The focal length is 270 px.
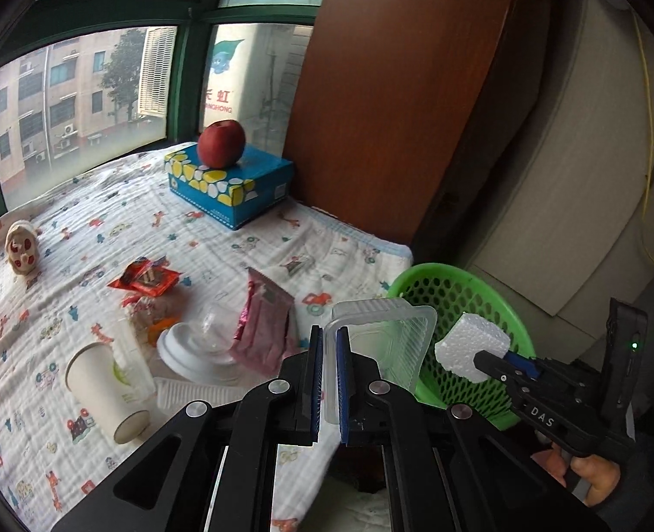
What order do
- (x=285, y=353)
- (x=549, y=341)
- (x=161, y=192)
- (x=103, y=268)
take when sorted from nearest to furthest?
(x=285, y=353), (x=103, y=268), (x=161, y=192), (x=549, y=341)

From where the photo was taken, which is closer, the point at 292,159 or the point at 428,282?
the point at 428,282

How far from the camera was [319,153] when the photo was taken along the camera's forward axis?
0.464 meters

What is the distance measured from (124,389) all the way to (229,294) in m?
0.194

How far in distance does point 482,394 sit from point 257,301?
1.274 feet

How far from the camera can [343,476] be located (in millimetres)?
395

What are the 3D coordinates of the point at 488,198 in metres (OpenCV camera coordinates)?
(0.484, -0.204, 0.674)

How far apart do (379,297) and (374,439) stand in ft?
1.092

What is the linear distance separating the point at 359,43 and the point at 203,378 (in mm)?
498

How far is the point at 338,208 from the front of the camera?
1.680 ft

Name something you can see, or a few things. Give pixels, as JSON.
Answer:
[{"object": "clear plastic tray", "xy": [384, 333]}]

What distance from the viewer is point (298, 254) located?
0.429 m

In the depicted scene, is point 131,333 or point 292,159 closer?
point 131,333

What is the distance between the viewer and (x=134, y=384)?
0.180 meters

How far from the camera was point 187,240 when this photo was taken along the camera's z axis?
394 mm

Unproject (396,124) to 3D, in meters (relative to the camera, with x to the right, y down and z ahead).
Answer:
(0.113, -0.230, 0.378)

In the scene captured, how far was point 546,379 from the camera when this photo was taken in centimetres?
16.1

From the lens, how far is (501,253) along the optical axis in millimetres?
620
